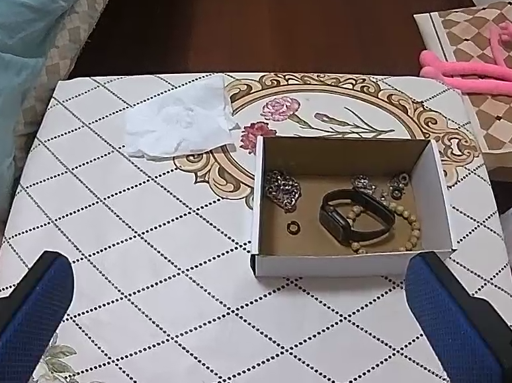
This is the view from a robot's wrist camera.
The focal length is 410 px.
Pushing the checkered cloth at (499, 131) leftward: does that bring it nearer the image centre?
yes
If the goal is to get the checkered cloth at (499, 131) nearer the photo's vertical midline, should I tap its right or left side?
right
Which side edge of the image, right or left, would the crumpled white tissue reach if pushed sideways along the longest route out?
right
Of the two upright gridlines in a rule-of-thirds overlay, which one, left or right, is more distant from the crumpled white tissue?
right
